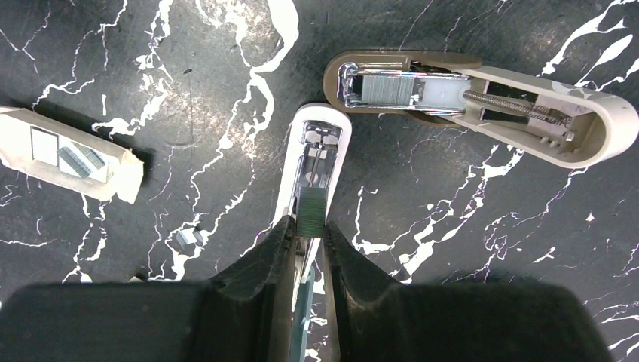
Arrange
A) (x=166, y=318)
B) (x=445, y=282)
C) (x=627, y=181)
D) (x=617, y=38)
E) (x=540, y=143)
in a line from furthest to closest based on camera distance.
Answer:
(x=445, y=282), (x=627, y=181), (x=617, y=38), (x=540, y=143), (x=166, y=318)

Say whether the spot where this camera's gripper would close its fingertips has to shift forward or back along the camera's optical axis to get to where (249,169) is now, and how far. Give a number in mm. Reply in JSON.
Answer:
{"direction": "forward", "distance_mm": 34}

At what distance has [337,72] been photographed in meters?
0.147

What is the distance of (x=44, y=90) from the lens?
0.162 metres

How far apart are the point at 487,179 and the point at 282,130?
0.387 feet

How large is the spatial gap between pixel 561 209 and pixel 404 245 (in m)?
0.095

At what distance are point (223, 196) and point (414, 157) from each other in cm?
11.2

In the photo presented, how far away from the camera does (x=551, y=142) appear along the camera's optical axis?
11.4 centimetres

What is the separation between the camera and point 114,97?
0.164 metres

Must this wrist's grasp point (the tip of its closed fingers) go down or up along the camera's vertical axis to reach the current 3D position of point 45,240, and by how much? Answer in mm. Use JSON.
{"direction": "down", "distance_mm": 20}

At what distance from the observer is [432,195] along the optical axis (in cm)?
19.0

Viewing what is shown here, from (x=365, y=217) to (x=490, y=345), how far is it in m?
0.170

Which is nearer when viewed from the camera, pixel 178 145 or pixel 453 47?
pixel 453 47

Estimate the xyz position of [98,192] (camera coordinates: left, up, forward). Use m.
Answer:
(0.119, -0.005, 0.179)

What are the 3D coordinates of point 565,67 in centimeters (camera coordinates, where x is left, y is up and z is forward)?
(-11.8, 5.5, 15.1)

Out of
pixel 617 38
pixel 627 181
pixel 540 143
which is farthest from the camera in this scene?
pixel 627 181

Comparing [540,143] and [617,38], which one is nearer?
[540,143]

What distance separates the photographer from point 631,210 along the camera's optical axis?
192 millimetres

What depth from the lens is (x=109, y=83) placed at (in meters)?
0.160

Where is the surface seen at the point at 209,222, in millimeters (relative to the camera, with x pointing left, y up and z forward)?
(65, -24, 204)

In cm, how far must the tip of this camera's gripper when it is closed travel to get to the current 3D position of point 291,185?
3.3

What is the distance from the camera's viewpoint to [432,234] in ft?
0.674

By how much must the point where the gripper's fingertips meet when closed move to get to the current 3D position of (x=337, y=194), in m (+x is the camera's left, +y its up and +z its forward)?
(-0.016, 0.011, 0.042)

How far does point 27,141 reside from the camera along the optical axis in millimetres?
171

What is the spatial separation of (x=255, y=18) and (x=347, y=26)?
1.60 inches

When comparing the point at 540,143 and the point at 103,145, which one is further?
the point at 103,145

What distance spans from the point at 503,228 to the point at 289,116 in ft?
0.488
